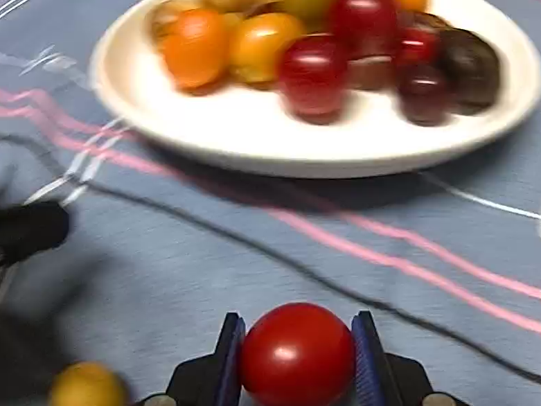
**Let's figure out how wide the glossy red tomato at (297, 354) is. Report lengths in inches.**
Around 1.2 inches across.

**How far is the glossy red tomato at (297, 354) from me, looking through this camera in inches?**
About 4.1 inches.

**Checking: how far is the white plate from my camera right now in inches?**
8.0 inches or so.

